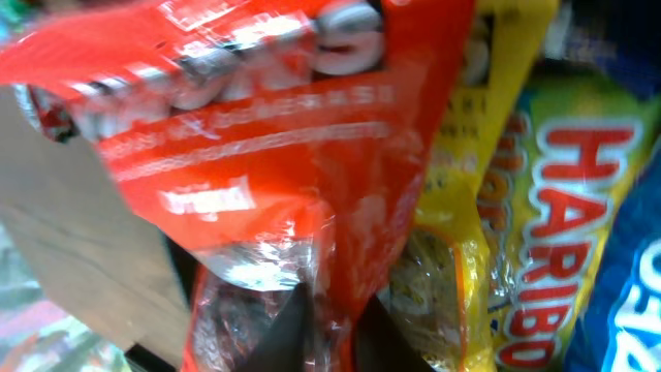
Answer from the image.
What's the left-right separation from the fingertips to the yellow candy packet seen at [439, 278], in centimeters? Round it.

Just about 4 cm to the right.

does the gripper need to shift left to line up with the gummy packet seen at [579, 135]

No.

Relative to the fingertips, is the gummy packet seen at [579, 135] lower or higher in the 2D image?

In the 2D image, the gummy packet seen at [579, 135] appears higher than the fingertips.

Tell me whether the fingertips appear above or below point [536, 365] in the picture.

The fingertips appear above point [536, 365] in the picture.

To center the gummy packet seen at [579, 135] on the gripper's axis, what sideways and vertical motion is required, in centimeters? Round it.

It's 7 cm to the right and 4 cm up in the gripper's frame.

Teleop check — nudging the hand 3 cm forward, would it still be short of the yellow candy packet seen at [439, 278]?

No.

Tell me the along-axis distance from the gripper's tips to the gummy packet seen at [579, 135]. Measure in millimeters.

Something like 24 mm.

